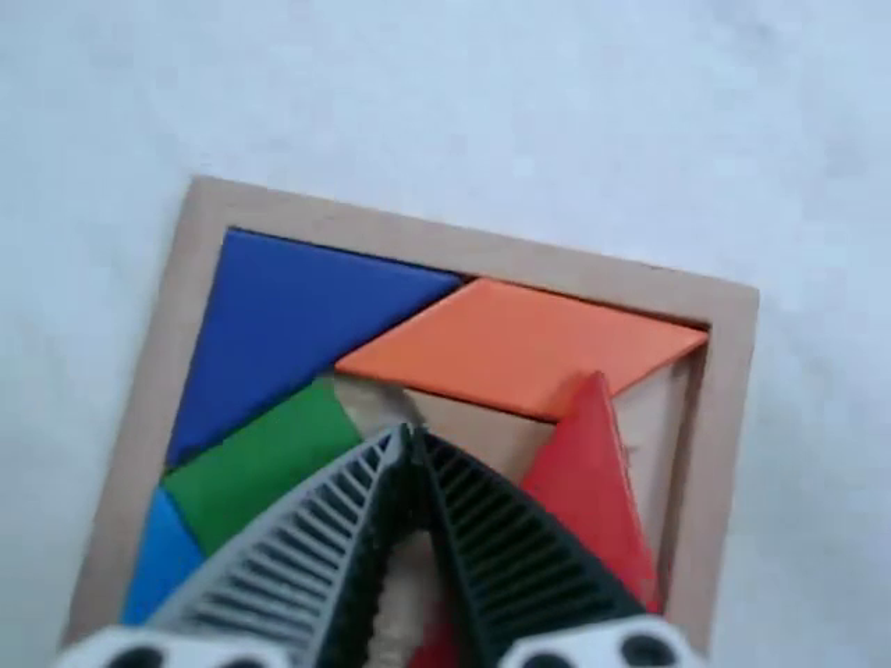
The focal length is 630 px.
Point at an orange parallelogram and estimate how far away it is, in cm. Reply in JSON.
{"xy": [521, 350], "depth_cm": 13.3}
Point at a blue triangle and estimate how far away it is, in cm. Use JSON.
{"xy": [291, 327], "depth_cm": 13.3}
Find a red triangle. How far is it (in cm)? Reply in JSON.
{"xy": [593, 475], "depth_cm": 11.9}
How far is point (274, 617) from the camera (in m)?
0.081
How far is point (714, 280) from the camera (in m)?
0.140
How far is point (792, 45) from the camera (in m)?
0.153
